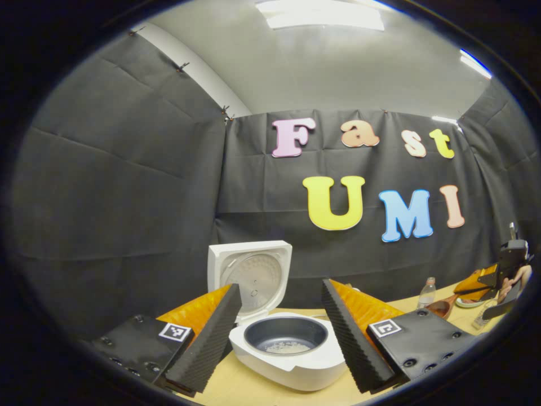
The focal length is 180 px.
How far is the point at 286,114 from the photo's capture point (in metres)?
1.168

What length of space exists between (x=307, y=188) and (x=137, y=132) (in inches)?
35.67

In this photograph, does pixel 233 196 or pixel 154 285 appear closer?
pixel 154 285

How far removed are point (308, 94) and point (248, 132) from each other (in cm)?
176.1

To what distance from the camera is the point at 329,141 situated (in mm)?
1014

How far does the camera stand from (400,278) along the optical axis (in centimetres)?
68.7

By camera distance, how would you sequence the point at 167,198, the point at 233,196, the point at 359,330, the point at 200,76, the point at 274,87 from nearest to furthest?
1. the point at 359,330
2. the point at 167,198
3. the point at 233,196
4. the point at 200,76
5. the point at 274,87

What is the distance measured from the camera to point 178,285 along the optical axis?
0.712 m

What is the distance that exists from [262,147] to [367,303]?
45.63 inches

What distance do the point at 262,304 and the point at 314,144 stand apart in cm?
99.8

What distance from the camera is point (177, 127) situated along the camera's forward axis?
79.4 centimetres

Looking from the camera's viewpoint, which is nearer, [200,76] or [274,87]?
[200,76]

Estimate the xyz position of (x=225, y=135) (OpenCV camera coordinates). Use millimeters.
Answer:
(-357, -596, 1287)

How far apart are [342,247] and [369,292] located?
0.326 m

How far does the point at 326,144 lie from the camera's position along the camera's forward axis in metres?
1.015

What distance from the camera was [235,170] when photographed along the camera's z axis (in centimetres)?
113.4

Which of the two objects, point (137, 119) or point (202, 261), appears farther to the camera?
point (202, 261)

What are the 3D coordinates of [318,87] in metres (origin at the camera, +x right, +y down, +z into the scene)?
(0.668, -1.883, 2.006)

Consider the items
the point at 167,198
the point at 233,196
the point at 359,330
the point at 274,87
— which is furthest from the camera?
the point at 274,87

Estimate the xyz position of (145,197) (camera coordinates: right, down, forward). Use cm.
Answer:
(-52.5, -2.7, 62.2)

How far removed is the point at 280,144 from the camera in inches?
43.67

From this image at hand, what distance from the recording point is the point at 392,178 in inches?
33.64

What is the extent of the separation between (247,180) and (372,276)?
94.4 centimetres
